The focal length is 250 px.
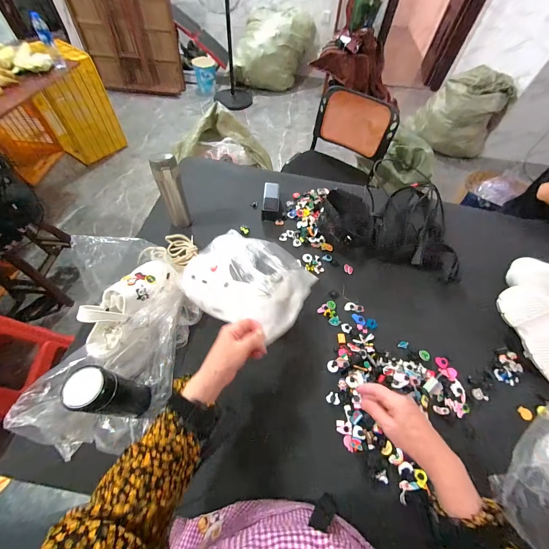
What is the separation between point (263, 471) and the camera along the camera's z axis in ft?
1.67

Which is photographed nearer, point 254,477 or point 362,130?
point 254,477

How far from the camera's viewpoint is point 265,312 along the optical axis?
487 mm

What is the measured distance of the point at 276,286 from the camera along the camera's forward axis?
540mm

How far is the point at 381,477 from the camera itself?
19.71 inches

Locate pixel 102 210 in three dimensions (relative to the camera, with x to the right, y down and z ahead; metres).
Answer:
(-1.236, -0.456, 1.820)

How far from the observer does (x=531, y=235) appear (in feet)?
3.09

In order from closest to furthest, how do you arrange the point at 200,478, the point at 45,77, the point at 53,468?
the point at 200,478 → the point at 53,468 → the point at 45,77

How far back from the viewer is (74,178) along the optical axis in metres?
2.00

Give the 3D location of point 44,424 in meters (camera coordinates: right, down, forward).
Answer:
(-0.422, 0.275, 0.466)

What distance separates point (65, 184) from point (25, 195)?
1099mm

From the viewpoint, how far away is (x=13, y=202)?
1023 millimetres

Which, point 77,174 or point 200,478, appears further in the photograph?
point 77,174

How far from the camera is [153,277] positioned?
23.49 inches

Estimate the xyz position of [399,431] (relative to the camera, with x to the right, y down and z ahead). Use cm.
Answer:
(17.9, 22.5, 36.4)

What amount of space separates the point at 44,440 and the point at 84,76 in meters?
2.40

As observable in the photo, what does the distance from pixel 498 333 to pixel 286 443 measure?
61.8 cm

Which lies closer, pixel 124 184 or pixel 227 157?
pixel 227 157

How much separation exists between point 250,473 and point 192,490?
11.0cm

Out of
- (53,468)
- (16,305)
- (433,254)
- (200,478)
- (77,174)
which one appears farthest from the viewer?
(77,174)

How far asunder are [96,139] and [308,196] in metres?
2.06

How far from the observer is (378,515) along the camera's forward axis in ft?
1.54

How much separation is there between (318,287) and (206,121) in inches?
42.36
